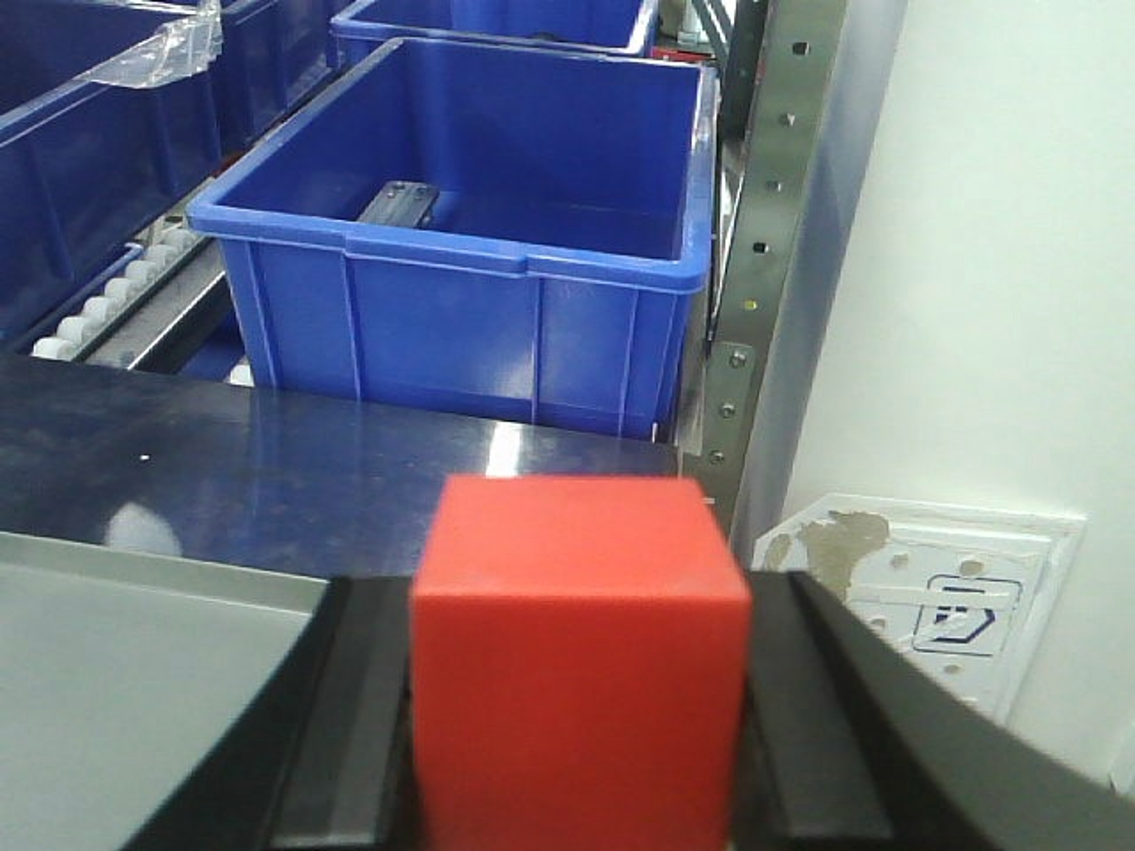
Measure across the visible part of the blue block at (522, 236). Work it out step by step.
Actual size ≈ 35.3 cm
Opposite edges: (195, 202), (708, 256)
Size in pixels = sqrt((708 - 195)^2 + (256 - 202)^2) = 516 px
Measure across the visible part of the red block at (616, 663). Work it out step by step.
Actual size ≈ 3.2 cm
Opposite edges: (412, 663), (743, 663)
Size in pixels = 743 - 412 = 331 px
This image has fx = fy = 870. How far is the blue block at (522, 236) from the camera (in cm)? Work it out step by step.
Distance from the camera = focal length * actual size / size in pixels = 870 * 35.3 / 516 = 59.5 cm
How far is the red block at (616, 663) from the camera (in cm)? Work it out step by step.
Distance from the camera = focal length * actual size / size in pixels = 870 * 3.2 / 331 = 8.4 cm
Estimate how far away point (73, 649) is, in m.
0.429
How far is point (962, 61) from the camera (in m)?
0.695
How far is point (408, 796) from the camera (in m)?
0.084
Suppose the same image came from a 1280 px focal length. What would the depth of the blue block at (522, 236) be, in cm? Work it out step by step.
Distance from the camera = focal length * actual size / size in pixels = 1280 * 35.3 / 516 = 87.6 cm
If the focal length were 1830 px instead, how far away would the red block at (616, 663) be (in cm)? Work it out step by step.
Distance from the camera = focal length * actual size / size in pixels = 1830 * 3.2 / 331 = 17.7 cm
